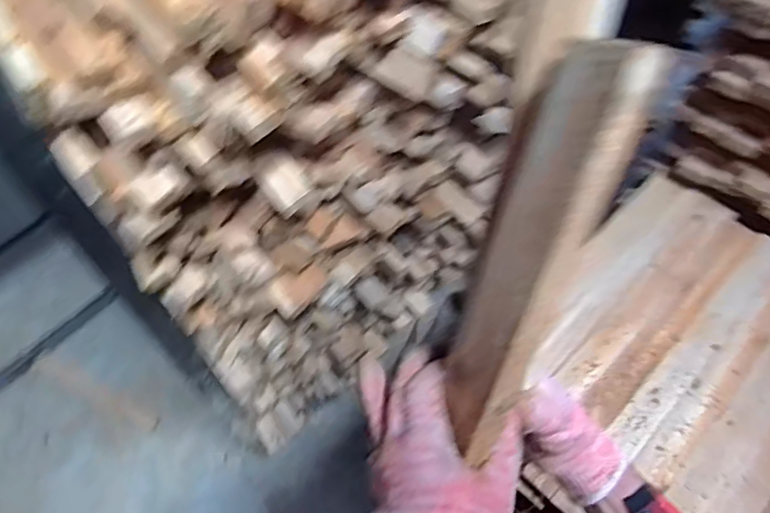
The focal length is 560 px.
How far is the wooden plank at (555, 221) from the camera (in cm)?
31.2
